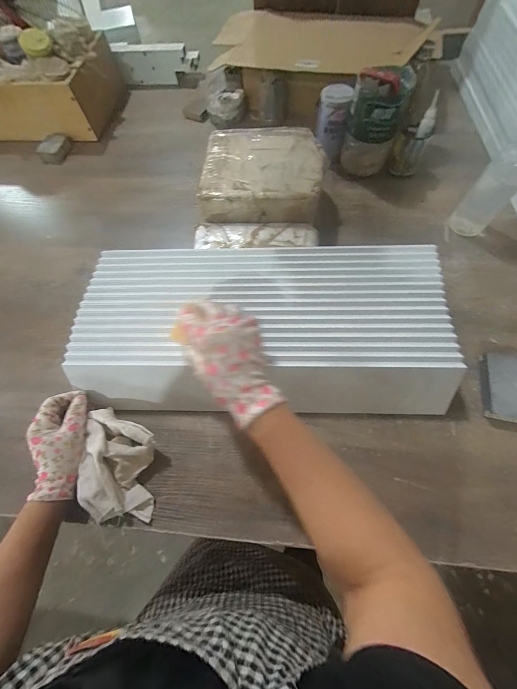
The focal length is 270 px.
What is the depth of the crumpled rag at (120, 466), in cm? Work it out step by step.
Edge pixels: (106, 407), (106, 521)
Real span ≈ 15.8 cm
Span in the image = 521 − 407 = 114 px
Depth = focal length × real span / span in the image = 270 × 15.8 / 114 = 37.4 cm
